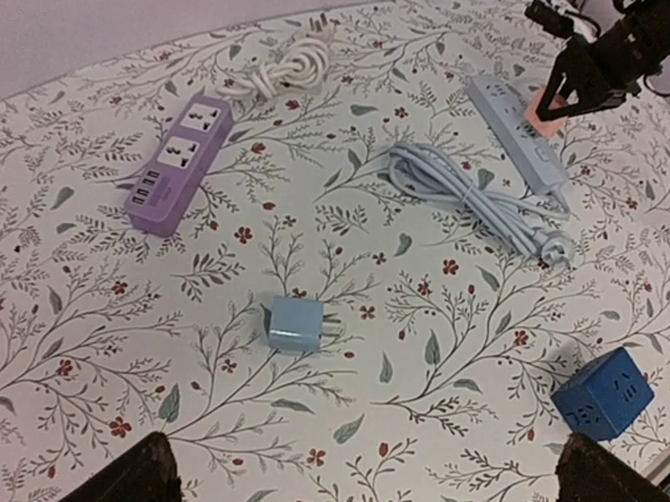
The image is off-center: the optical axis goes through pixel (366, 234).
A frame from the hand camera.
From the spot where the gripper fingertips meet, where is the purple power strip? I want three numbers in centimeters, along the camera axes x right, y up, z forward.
(-19.1, 8.2, 28.9)
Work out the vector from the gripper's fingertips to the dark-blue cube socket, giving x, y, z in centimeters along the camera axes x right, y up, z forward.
(19.7, -7.9, 22.7)
